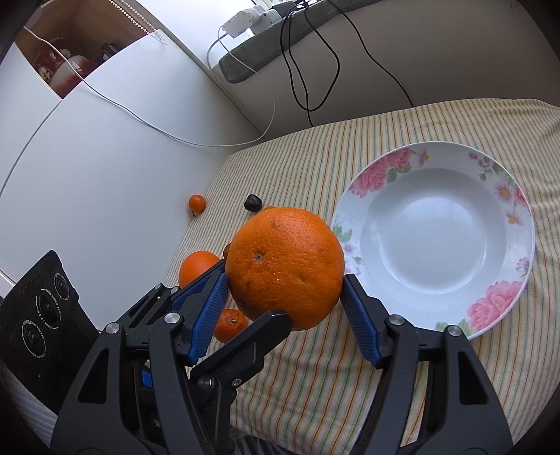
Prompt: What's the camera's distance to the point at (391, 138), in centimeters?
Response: 24 cm

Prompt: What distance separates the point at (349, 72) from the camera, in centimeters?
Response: 34 cm

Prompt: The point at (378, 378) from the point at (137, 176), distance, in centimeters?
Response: 45 cm

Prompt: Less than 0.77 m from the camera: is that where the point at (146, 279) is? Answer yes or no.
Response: Yes

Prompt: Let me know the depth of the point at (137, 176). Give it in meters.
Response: 0.33 m

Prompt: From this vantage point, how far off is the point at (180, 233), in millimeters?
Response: 409 mm

